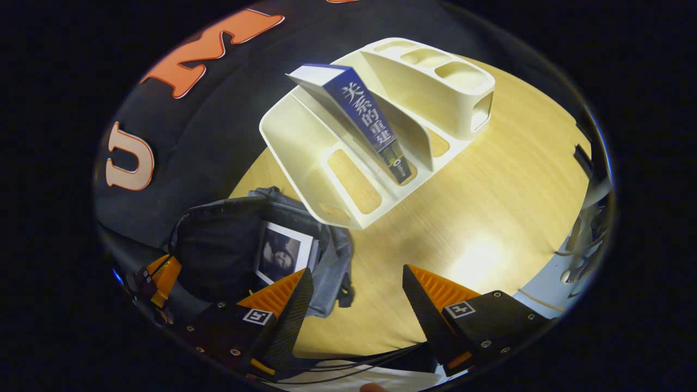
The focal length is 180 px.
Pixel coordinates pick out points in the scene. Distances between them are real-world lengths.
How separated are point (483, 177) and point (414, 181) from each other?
0.125 meters

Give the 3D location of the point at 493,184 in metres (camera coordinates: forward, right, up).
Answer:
(0.211, 0.233, 0.030)

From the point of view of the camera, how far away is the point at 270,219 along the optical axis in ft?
1.219

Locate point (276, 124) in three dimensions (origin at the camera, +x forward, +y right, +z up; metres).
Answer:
(0.268, -0.132, 0.155)

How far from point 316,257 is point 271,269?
5.42 inches

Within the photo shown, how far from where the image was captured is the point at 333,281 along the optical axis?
10.98 inches

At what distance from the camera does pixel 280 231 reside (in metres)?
0.354

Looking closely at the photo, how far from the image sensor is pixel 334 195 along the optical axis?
0.337 m

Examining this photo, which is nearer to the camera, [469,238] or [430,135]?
[469,238]

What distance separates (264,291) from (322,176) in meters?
0.297

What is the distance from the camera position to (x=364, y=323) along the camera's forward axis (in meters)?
0.249

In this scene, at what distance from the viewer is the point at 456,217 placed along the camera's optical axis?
233 mm

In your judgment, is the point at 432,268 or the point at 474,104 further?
the point at 432,268

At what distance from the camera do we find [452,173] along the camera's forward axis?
0.252m

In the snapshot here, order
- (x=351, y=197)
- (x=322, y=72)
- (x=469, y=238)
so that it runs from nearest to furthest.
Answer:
1. (x=322, y=72)
2. (x=469, y=238)
3. (x=351, y=197)

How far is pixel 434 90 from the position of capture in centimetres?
17.5

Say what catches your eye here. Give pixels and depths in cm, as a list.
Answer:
- blue-spined book [370,120]: 14.5 cm
- portrait book [286,253]: 33.5 cm
- bookshelf [337,163]: 36.9 cm
- schoolbag [218,245]: 24.0 cm

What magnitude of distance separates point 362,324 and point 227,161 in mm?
643
